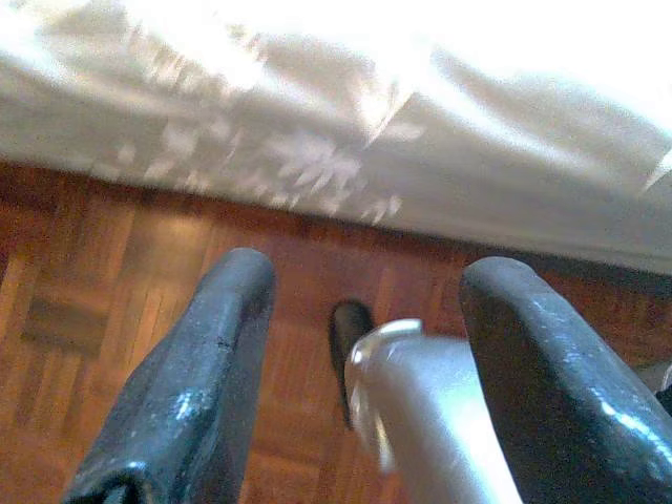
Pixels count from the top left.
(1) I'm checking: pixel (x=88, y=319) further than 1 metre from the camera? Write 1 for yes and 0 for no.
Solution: 0
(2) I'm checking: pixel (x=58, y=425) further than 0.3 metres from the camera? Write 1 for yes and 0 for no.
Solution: 1
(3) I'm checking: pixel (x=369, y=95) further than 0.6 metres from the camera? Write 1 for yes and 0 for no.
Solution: 0
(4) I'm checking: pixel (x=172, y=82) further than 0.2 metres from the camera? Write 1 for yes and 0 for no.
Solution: 1
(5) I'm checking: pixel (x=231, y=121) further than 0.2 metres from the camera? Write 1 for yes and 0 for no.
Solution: 1
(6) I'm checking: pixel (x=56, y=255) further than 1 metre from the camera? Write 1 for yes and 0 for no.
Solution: 0
